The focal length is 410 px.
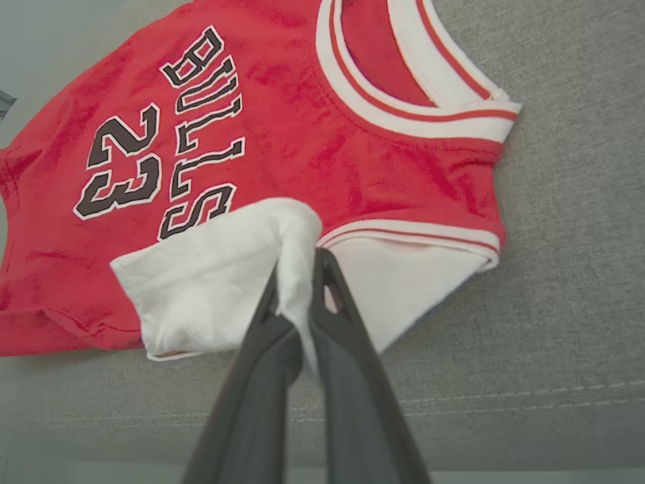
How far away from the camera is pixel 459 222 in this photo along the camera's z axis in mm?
171

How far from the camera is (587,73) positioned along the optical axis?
17.0 cm

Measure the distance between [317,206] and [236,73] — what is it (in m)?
0.12

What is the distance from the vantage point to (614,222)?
157mm

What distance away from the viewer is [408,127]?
7.64 inches

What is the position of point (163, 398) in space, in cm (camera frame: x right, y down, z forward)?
(-10.0, 9.9, 25.5)

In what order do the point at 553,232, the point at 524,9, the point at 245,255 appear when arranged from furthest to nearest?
the point at 524,9, the point at 553,232, the point at 245,255

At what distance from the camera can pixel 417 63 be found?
20.5 centimetres

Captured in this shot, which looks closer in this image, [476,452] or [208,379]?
[476,452]

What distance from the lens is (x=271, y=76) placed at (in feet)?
0.82

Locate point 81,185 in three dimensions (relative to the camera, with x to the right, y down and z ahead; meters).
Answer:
(-0.197, -0.046, 0.320)

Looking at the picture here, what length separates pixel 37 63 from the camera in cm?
91.8

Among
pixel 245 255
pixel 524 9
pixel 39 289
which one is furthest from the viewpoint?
pixel 39 289

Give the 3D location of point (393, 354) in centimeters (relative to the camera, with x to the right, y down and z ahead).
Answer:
(3.2, 5.1, 19.0)

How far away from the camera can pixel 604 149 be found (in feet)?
0.53

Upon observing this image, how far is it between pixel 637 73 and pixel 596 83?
0.045 feet

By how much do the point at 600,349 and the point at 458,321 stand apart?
5.0 centimetres

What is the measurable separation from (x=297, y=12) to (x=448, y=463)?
0.850ft

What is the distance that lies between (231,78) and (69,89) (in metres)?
0.21

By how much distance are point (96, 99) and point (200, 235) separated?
293mm

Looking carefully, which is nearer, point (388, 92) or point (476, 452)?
point (476, 452)

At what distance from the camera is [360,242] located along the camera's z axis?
0.17 metres

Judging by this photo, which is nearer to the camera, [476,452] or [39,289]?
[476,452]
